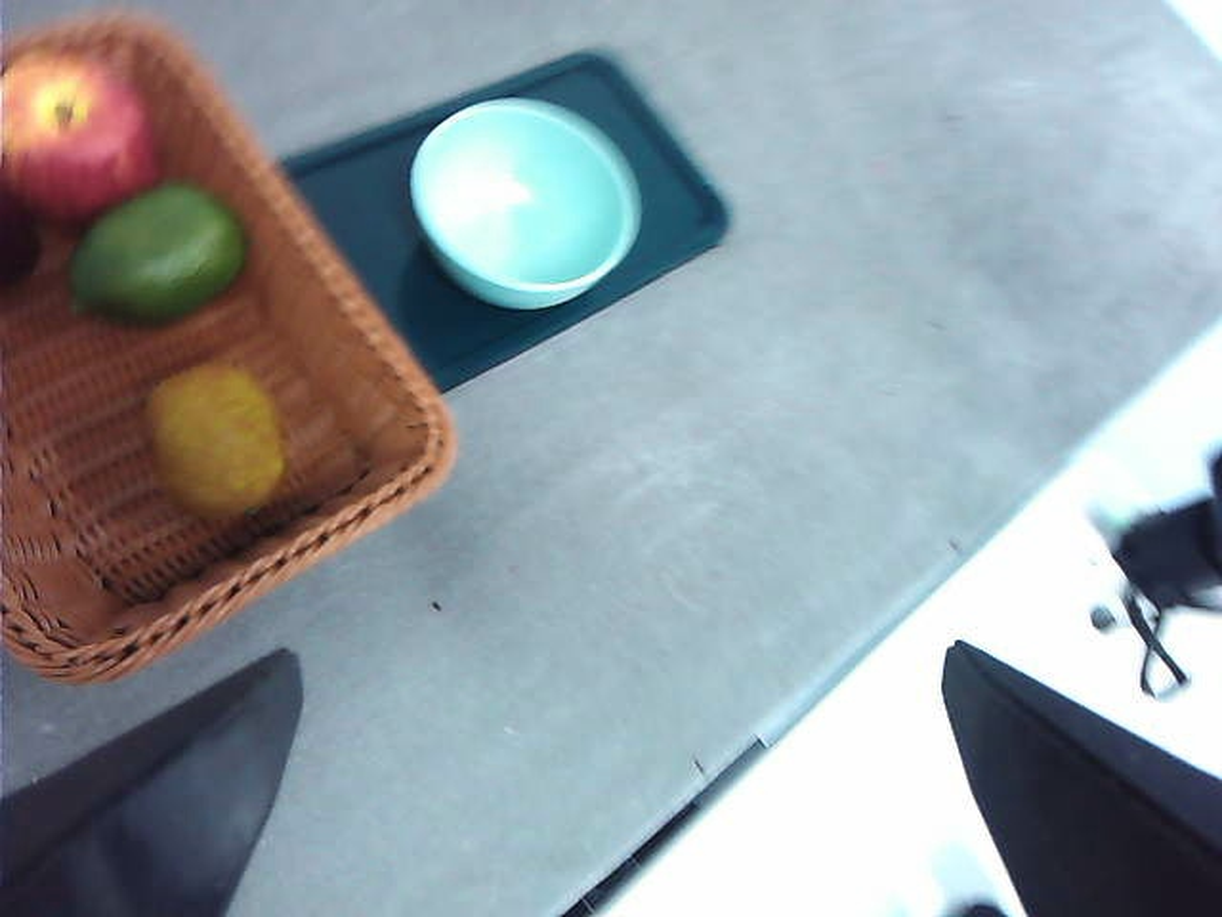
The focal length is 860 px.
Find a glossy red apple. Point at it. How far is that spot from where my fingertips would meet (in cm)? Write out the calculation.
Where the fingertips would meet: at (632, 668), depth ≈ 12.3 cm
Glossy red apple: at (75, 132), depth ≈ 39.0 cm
Ahead = object depth − fingertip depth = 39.0 − 12.3 = 26.7 cm
Right of the fingertips ≈ -24.8 cm
Down from the fingertips ≈ -17.7 cm
Total distance = √(ahead² + right² + down²) = √(26.7² + (-24.8)² + (-17.7)²) = 40.5 cm
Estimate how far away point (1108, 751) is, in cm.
9.0
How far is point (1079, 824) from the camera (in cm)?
9.0
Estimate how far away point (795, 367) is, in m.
0.558
